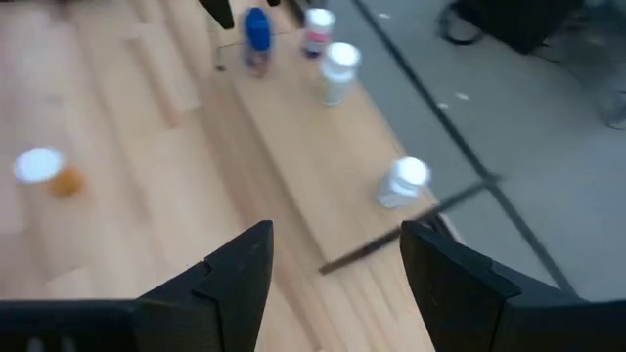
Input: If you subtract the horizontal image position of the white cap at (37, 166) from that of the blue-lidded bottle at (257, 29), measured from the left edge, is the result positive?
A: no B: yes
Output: B
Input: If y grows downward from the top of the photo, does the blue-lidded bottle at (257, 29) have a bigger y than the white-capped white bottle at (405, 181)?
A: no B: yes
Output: A
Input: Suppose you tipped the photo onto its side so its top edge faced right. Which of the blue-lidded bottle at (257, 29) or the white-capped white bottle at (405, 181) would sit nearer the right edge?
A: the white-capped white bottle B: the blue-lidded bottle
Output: B
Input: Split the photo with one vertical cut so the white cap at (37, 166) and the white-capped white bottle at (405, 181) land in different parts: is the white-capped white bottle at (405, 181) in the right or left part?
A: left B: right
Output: B
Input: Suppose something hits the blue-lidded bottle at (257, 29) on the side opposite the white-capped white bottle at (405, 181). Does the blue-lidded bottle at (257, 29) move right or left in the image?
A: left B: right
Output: B
